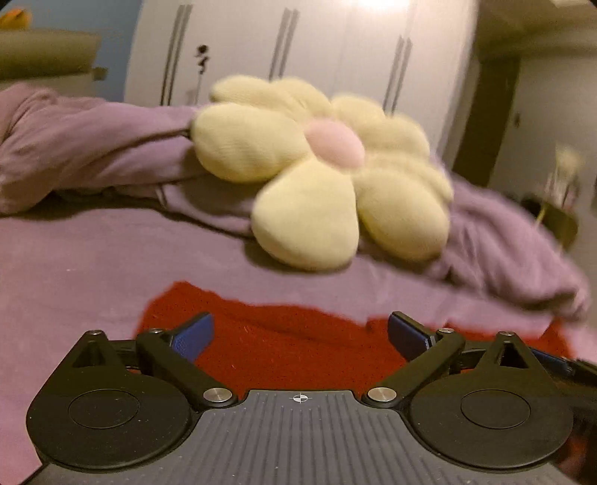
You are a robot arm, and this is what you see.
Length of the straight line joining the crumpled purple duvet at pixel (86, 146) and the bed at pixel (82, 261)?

198mm

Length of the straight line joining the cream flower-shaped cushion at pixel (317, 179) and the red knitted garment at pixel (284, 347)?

272mm

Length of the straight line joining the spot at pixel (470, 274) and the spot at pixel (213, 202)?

436mm

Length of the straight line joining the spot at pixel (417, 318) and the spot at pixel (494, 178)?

2850mm

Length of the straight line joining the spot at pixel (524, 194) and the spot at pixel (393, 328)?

2653mm

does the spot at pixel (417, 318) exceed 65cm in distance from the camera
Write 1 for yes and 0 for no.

0

